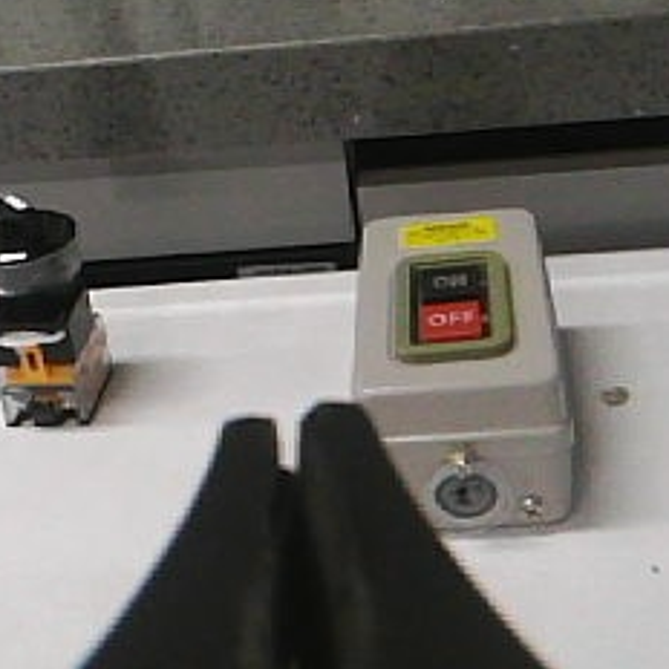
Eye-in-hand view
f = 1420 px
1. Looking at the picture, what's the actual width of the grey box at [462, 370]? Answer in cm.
5.7
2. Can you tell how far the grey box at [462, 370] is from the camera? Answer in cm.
38.1
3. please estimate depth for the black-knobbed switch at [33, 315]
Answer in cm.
45.1
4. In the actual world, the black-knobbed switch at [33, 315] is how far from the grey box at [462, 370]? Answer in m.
0.146
